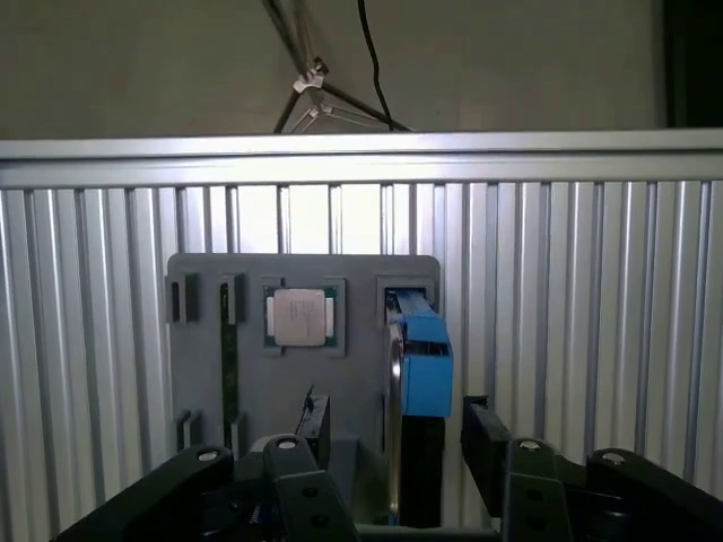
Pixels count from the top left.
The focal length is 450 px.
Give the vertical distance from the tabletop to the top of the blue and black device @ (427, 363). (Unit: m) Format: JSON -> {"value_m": 0.157}
